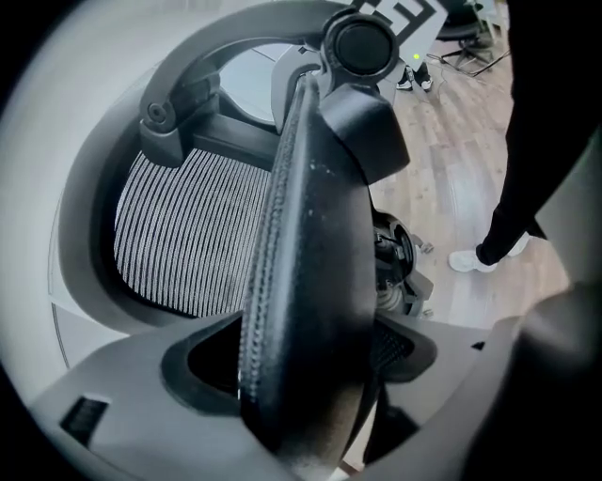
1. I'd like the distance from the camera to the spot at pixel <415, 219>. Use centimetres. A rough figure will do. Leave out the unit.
78
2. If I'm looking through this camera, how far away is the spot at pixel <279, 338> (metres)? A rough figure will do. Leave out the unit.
0.06
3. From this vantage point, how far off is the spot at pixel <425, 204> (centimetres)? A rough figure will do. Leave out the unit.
74
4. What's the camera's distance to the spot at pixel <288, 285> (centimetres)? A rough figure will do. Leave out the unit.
7
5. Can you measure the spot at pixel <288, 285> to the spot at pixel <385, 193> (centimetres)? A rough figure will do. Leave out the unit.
121
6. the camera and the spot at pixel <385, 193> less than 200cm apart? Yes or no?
Yes
